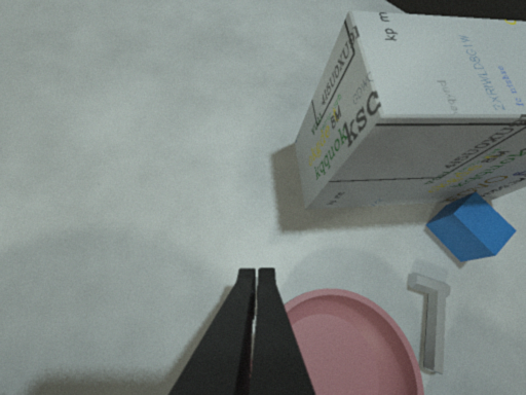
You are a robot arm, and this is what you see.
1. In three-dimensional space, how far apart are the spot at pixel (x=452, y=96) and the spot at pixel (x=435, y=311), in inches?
4.5 inches
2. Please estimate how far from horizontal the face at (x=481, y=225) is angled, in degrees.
0°
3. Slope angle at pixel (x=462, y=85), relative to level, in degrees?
0°
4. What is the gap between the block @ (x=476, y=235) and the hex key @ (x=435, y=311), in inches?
0.8 inches
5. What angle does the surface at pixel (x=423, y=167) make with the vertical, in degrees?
0°
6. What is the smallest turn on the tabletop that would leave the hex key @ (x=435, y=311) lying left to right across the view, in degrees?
72°
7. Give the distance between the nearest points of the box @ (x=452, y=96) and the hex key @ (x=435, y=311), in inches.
1.6 inches
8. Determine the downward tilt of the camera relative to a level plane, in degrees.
67°
